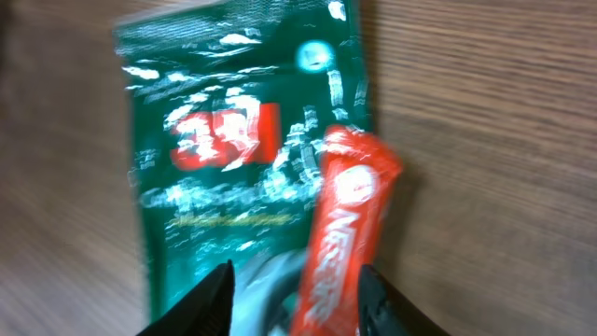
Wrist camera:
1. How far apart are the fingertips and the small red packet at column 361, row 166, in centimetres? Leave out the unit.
5.4
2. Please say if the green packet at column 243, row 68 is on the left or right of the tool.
left
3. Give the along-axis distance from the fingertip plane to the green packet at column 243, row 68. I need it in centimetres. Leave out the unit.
9.1
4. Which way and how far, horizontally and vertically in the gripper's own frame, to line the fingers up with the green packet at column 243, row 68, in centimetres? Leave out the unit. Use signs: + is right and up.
-2.7, 5.3
